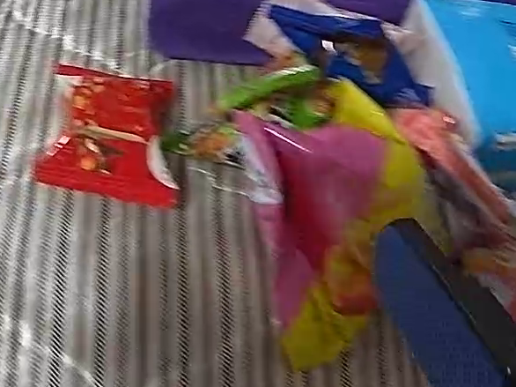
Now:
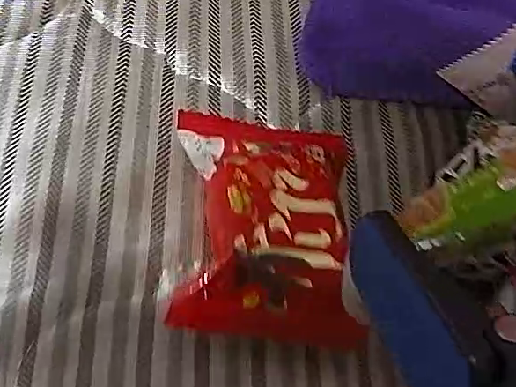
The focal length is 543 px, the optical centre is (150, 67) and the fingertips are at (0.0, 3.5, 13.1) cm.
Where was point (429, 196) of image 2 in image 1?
[218, 106]
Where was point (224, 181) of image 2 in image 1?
[75, 95]
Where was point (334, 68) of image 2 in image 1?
[167, 38]
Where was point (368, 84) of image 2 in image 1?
[196, 49]
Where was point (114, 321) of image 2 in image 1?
[11, 192]
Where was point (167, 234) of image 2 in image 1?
[49, 138]
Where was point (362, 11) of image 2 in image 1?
[184, 0]
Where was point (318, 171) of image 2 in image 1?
[140, 92]
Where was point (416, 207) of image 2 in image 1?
[210, 114]
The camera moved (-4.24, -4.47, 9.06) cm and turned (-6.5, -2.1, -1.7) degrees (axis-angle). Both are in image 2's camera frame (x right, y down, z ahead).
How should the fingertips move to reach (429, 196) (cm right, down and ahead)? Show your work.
Same point in image 1: (218, 106)
Lens distortion: too large to triangulate
Depth ≈ 13.7 cm
Right of the camera ≈ 8.0 cm
Down from the camera ≈ 3.7 cm
Offset = (right, down, depth) - fingertips = (8.0, 3.7, 13.7) - (0.0, 3.5, 13.1) = (8.0, 0.2, 0.6) cm
Between the fingers? no
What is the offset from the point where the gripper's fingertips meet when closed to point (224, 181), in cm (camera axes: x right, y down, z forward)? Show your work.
Same point in image 1: (75, 95)
Lens distortion: small
With the camera's turn undone = (75, 95) rotated by (6.5, 2.1, 1.7) degrees = (95, 31)
Parallax in y = 31 - 181 = -150 px
Pixels from centre = 31 - 67 = -36 px
Depth = (focal length · move down - pixels from centre · move ahead) / parallax = (543 · (-4.47) - (-36) · 9.06) / (-150) = (-2427.21 - (-326.16)) / (-150) = -2101.05 / (-150) = 14.0 cm
Right of the camera = (x - centre x) · depth / focal length = (224 - 150) · 14.0 / 543 = 1.9 cm
Down from the camera = (y - centre y) · depth / focal length = (181 - 67) · 14.0 / 543 = 2.9 cm
Offset = (right, down, depth) - fingertips = (1.9, 2.9, 14.0) - (0.0, 3.5, 13.1) = (1.9, -0.6, 0.9) cm
Between the fingers? maybe
